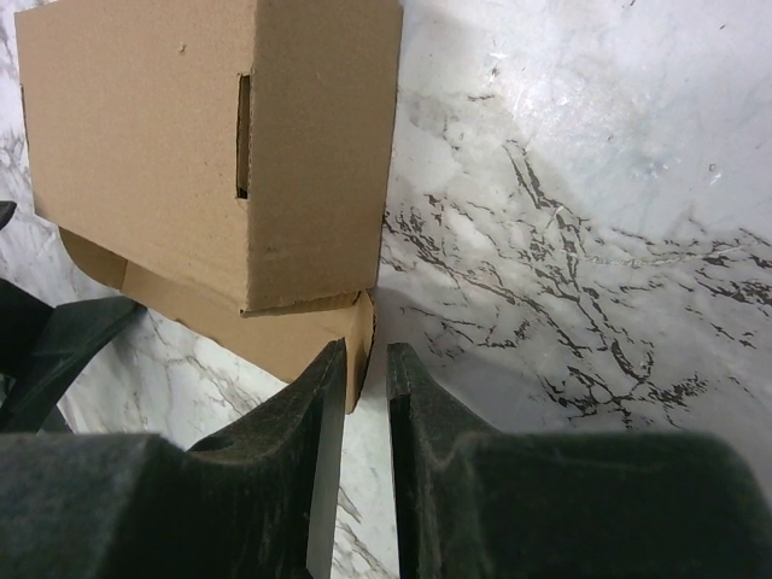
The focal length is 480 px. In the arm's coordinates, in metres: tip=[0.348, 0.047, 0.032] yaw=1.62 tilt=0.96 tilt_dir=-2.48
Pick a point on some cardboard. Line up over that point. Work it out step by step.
Cardboard: pixel (210, 135)
Spot straight below the gripper: (404, 338)
Error right in the picture ≈ -0.024 m
Error up in the picture ≈ 0.062 m
Picture right, in the arm's axes = (cos(yaw), sin(yaw)) = (cos(1.62), sin(1.62)) = (-0.049, 0.999)
Picture up, in the arm's axes = (-sin(yaw), cos(yaw)) = (-0.999, -0.049)
Move = error right × picture right + error up × picture up = -0.024 × (-0.049, 0.999) + 0.062 × (-0.999, -0.049) = (-0.061, -0.027) m
New position = tip + move = (0.348, 0.047) + (-0.061, -0.027) = (0.287, 0.020) m
Length of the move = √((-0.061)² + (-0.027)²) = 0.067 m
Lined up already (within 0.02 m)? 0.067 ≥ 0.02, so no
